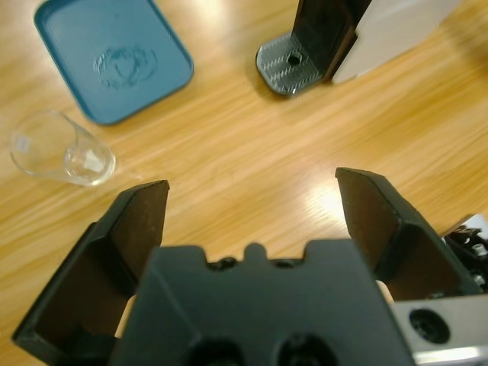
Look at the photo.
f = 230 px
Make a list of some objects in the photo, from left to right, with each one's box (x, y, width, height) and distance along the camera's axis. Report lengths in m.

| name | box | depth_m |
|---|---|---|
| clear glass cup | [10, 111, 106, 75] | 0.309 |
| blue square tray | [34, 0, 160, 124] | 0.330 |
| black plastic bracket | [256, 0, 115, 95] | 0.275 |
| white plastic part | [332, 0, 129, 84] | 0.255 |

